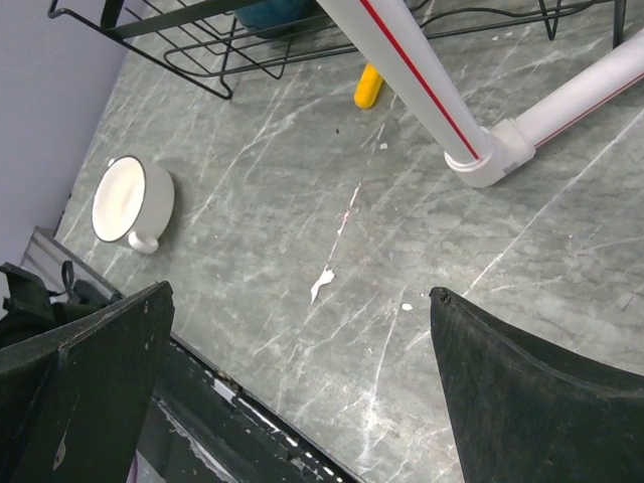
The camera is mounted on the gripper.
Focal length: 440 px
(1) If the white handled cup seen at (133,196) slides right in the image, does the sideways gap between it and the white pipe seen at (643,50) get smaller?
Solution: yes
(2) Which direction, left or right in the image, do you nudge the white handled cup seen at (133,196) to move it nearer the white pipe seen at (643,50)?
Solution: right
